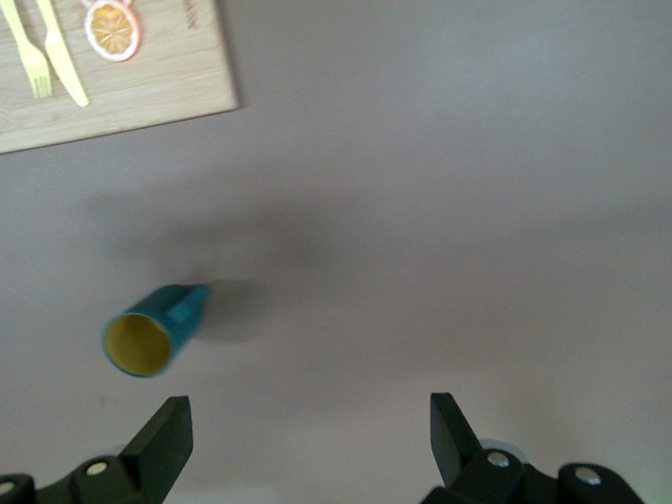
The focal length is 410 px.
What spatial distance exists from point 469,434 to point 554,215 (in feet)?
1.394

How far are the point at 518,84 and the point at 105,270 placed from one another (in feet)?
1.793

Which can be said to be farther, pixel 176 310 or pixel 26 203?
pixel 26 203

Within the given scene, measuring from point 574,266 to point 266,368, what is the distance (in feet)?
1.366

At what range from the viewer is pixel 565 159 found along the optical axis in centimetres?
45.3

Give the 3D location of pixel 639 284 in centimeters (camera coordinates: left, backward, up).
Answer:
(-36.7, -49.0, -3.7)

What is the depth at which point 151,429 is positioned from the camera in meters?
0.124

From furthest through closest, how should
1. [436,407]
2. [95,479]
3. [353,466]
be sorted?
[353,466] > [436,407] > [95,479]

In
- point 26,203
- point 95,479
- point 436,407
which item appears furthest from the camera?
point 26,203

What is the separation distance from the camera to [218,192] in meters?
0.491

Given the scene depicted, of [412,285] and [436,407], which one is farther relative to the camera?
[412,285]

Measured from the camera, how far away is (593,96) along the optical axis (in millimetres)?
432

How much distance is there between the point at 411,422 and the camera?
568 millimetres

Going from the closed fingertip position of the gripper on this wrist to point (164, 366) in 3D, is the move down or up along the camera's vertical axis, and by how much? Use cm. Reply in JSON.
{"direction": "down", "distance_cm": 6.6}

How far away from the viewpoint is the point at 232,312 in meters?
0.539

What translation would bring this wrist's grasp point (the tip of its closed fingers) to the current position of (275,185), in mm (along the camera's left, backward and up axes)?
(64, -320, 141)

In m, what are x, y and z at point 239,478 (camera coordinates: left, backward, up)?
(0.151, -0.618, -0.345)

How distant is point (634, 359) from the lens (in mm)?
519

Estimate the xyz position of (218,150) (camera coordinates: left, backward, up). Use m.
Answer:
(0.141, -0.476, 0.121)

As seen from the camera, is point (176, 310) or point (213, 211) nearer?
point (176, 310)

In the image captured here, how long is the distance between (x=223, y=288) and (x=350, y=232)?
182mm

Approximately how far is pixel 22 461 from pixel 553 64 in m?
0.918

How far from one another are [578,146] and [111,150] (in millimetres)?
539

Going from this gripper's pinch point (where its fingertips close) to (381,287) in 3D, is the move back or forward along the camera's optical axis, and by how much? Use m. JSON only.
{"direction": "forward", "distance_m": 0.348}

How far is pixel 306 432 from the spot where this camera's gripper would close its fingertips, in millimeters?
465

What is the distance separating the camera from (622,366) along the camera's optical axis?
1.715ft

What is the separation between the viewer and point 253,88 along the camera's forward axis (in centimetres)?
45.3
